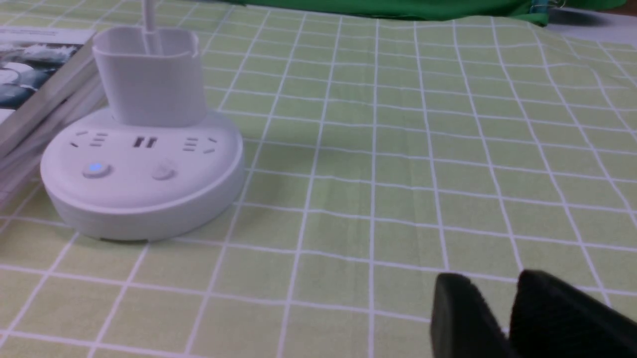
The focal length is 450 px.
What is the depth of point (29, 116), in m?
0.34
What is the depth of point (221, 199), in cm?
30.6
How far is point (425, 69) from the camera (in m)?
0.50
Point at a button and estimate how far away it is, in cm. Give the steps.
Location: (98, 169)
Endpoints: (83, 170), (111, 170)
Size in pixels = 111 - 83 = 28 px
Physical size ≈ 1.7 cm
Distance from the camera = focal length × physical size / size in pixels = 450 × 1.7 / 28 = 27.3 cm
